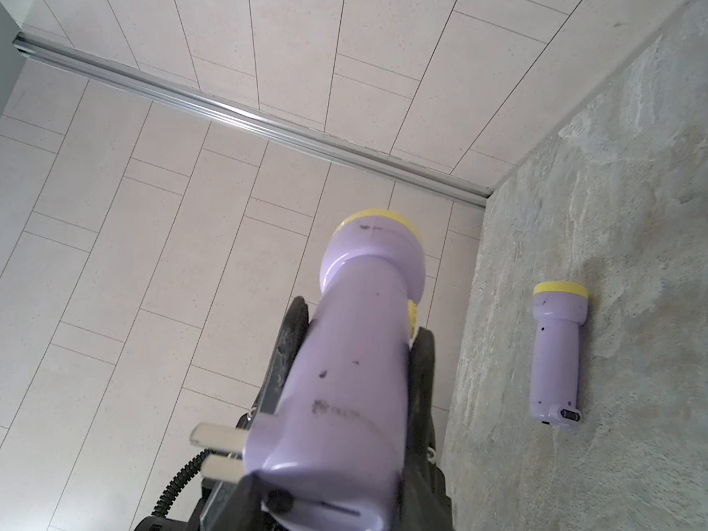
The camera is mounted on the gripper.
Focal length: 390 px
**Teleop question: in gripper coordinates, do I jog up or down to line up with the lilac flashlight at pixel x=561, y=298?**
Move down.

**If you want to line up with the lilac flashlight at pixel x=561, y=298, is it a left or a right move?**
That's right.

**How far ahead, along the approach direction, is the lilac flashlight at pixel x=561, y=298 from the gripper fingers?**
Roughly 10.0 inches.

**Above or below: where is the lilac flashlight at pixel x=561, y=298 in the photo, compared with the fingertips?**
The lilac flashlight at pixel x=561, y=298 appears above the fingertips in the photo.

